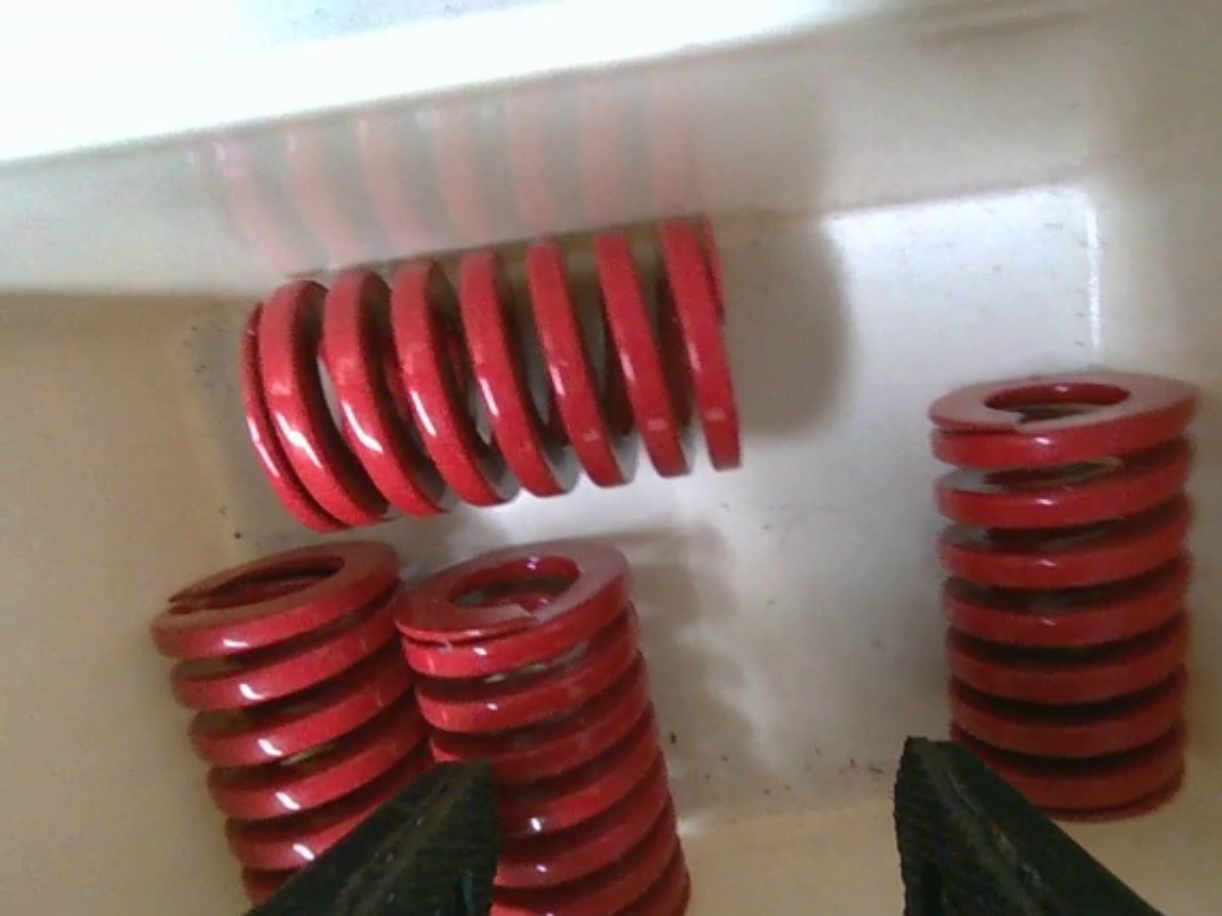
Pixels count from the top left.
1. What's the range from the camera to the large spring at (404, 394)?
94 millimeters
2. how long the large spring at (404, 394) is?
55 millimeters
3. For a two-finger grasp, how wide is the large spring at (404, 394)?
28 millimeters
